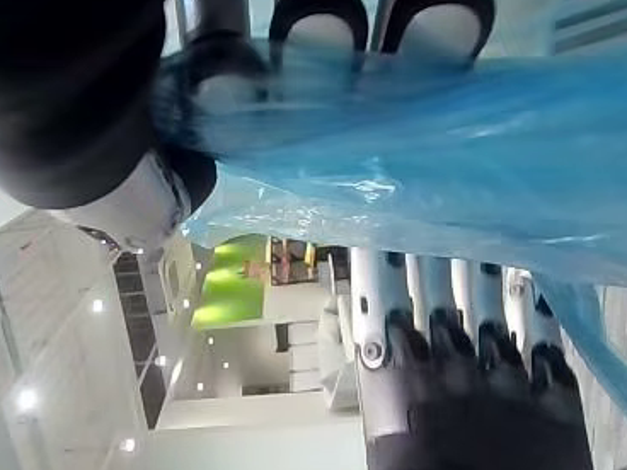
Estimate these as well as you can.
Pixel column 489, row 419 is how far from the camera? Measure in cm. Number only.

22.4

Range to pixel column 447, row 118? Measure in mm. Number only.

111

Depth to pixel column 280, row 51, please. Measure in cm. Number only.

9.8

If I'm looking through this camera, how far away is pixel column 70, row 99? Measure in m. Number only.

0.057

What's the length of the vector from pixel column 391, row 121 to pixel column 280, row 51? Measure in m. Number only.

0.025

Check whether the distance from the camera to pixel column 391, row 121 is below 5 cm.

No.

